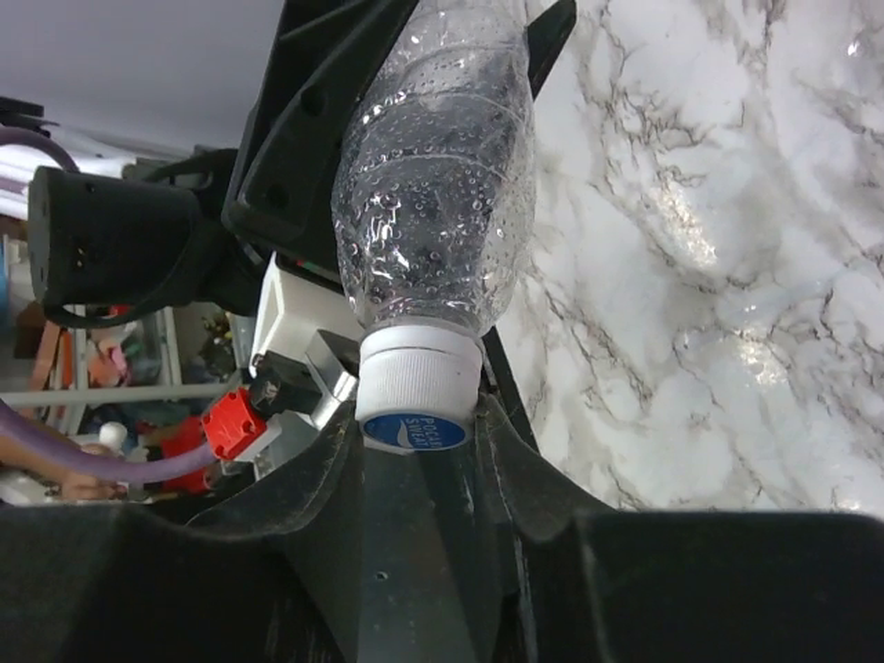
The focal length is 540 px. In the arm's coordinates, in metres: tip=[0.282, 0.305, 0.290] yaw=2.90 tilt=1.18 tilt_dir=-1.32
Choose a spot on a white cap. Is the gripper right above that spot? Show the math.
White cap: pixel (419, 369)
Going straight down, the gripper lands at: (772, 385)
Offset right in the picture ≈ 0.017 m (measured in the arm's xy plane; from this camera angle, the point appears left of the landing spot)
Offset up in the picture ≈ 0.010 m
Picture right, in the arm's axes = (cos(yaw), sin(yaw)) = (cos(2.90), sin(2.90)) = (-0.971, 0.239)
Picture up, in the arm's axes = (-sin(yaw), cos(yaw)) = (-0.239, -0.971)
Move = offset right * picture right + offset up * picture up = 0.017 * (-0.971, 0.239) + 0.010 * (-0.239, -0.971) = (-0.019, -0.006) m
New position = tip + move = (0.282, 0.305) + (-0.019, -0.006) = (0.263, 0.299) m
Distance to move = sqrt((-0.019)^2 + (-0.006)^2) = 0.01992 m
Lined up (within 0.02 m)? 0.01992 < 0.02, so yes
